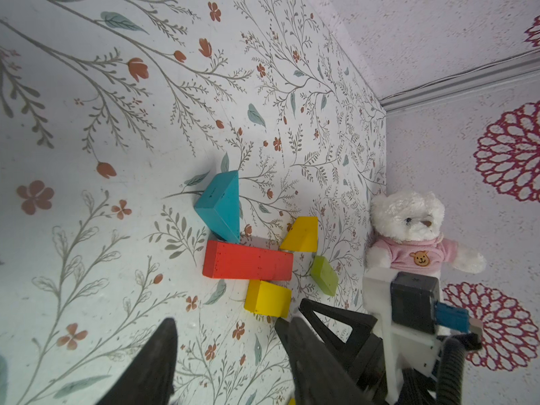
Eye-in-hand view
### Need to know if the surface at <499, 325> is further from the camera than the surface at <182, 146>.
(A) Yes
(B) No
(A) Yes

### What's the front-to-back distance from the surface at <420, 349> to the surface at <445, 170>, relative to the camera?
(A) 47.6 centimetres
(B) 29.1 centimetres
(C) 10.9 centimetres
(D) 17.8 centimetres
(A) 47.6 centimetres

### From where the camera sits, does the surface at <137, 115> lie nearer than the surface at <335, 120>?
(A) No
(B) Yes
(B) Yes

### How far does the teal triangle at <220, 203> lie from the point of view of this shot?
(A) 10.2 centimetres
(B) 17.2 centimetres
(B) 17.2 centimetres

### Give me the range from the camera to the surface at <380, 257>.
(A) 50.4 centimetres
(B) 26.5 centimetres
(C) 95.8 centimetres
(A) 50.4 centimetres

